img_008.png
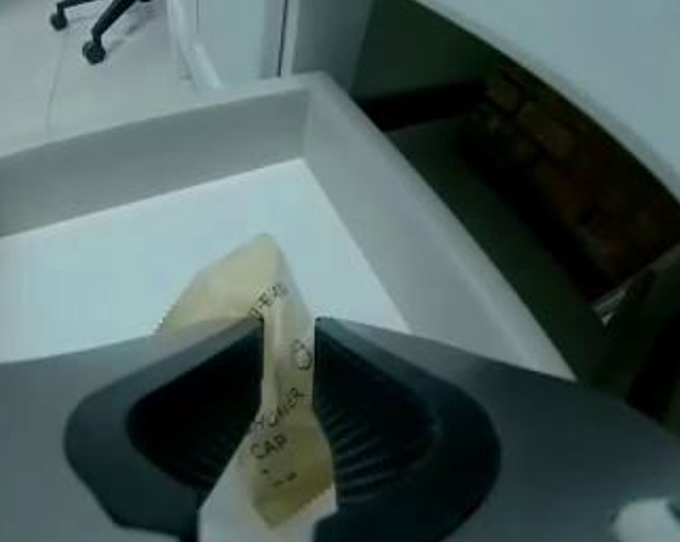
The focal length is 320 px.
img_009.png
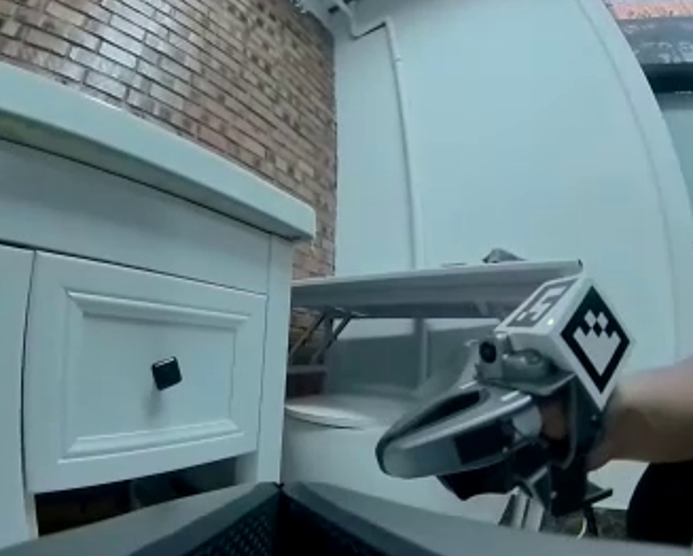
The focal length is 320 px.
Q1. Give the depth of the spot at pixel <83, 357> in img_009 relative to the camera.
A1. Around 0.222 meters.

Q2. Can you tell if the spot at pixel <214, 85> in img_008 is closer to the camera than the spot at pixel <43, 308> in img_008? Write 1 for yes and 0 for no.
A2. 0

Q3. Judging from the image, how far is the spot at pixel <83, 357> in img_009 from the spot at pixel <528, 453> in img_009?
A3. About 0.382 meters apart.

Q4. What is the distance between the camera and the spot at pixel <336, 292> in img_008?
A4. Maybe 0.169 meters.

